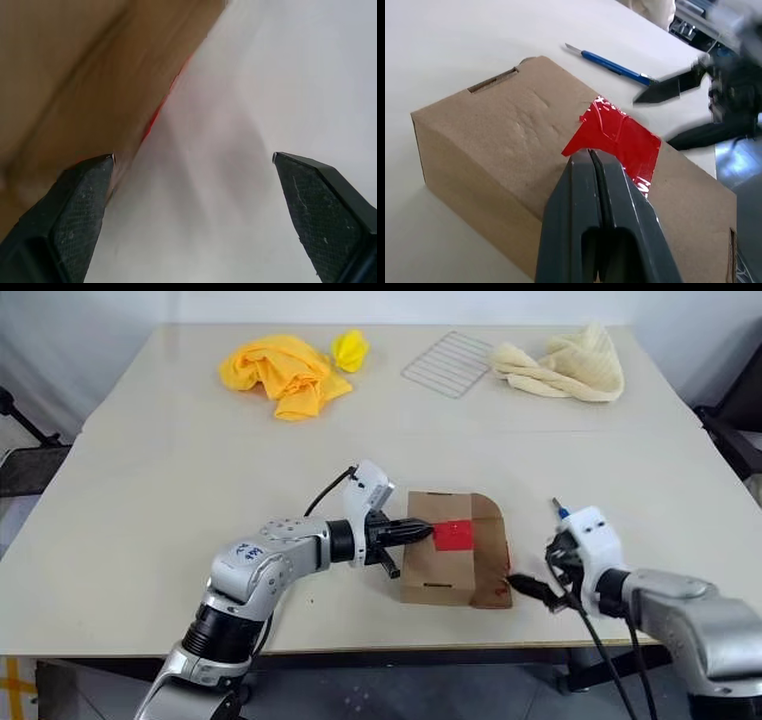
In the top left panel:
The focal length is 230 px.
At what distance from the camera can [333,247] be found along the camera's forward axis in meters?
0.066

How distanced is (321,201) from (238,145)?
2.66 inches

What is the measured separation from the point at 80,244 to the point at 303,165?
0.077 metres

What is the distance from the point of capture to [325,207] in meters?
0.069

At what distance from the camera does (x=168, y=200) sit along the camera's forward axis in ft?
0.429

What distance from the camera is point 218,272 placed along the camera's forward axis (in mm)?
120

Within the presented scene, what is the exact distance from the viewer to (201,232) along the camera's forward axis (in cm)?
12.6

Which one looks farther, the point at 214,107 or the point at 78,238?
the point at 214,107

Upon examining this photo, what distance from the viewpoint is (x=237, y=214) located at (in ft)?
0.414

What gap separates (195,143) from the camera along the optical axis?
0.450ft

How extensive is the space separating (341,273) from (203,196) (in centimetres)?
7.5

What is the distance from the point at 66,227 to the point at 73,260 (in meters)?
0.011

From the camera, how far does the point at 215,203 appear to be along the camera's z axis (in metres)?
0.129

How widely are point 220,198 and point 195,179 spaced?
17 millimetres

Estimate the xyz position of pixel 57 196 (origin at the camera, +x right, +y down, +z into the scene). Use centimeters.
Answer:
(-3.5, 1.5, 6.3)

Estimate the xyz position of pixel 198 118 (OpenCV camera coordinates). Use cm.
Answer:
(0.8, -1.3, 14.0)

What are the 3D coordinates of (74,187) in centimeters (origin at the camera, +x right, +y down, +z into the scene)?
(-3.2, 1.4, 6.7)

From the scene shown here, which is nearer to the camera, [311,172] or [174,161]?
[311,172]

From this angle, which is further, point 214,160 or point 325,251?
point 214,160

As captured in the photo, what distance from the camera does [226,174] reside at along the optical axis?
5.20 inches

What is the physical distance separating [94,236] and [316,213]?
0.237 ft
